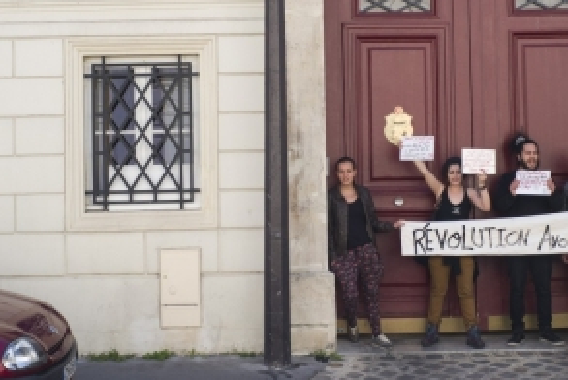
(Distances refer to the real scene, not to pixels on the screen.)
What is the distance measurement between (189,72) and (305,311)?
8.59ft

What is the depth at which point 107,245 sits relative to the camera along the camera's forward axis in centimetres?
1066

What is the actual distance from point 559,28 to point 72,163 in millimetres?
5095

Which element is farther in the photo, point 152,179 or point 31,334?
point 152,179

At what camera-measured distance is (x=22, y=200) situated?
10.7m

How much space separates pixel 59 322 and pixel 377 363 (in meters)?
3.15

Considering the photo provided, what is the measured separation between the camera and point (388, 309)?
11.2 m

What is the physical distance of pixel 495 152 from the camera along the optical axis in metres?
11.0

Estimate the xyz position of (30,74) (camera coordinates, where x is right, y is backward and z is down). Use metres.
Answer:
(-2.49, -10.70, -1.13)

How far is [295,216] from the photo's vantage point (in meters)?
10.5

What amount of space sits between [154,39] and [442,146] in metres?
3.10

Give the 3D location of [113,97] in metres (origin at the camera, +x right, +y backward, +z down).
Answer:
(-1.70, -10.86, -0.92)

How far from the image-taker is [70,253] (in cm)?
1067

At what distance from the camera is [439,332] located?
11.1 metres

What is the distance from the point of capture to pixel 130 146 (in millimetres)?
10854

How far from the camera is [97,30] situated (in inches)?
422

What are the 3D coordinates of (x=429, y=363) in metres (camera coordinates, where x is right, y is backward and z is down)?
(1.35, -10.20, 1.60)

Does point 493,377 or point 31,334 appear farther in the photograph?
point 493,377

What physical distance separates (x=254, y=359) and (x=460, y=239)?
2.29 meters

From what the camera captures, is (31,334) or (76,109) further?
(76,109)

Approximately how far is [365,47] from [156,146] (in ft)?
7.70
